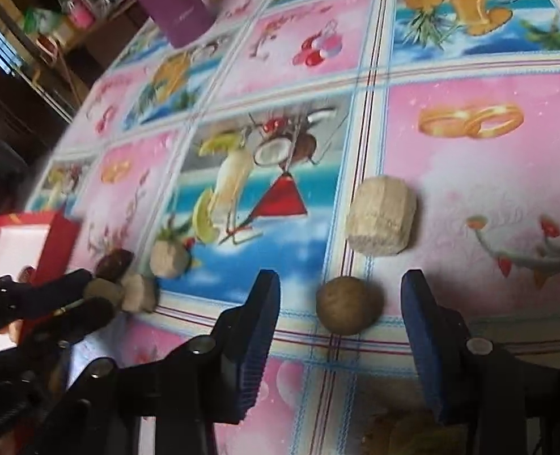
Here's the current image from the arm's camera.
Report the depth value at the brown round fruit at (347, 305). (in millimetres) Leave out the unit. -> 126
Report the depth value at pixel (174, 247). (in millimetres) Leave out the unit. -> 190
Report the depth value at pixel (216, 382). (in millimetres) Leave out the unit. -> 78
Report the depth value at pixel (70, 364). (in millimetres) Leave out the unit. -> 215
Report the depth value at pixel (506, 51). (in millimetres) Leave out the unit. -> 153
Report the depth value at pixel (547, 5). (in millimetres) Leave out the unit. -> 152
